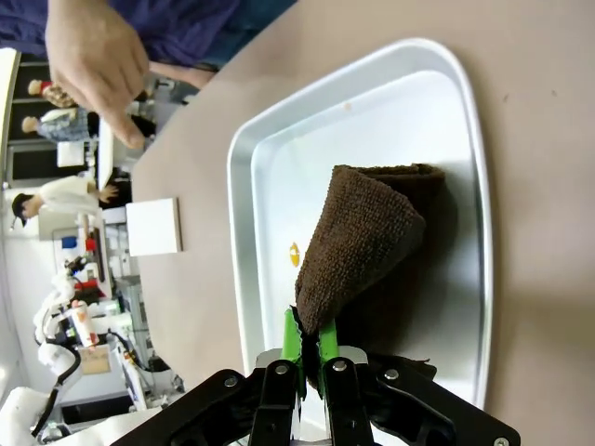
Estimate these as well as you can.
Q: distance camera the brown terry cloth seen at (363, 237)
A: 12.4 cm.
Q: In this picture, how far from the camera is the point at (180, 431)?
A: 7.3 cm.
Q: Would you say the point at (545, 168) or the point at (270, 329) is farther from the camera?
A: The point at (270, 329).
Q: Which is nearer to the camera, would you say: the point at (54, 238) or the point at (284, 277)?
A: The point at (284, 277).
Q: Would you say the point at (16, 136) or the point at (456, 357) is farther from the camera?
A: The point at (16, 136).
Q: Calculate the distance from the brown terry cloth seen at (363, 237) to the point at (180, 431).
A: 8.9 cm.
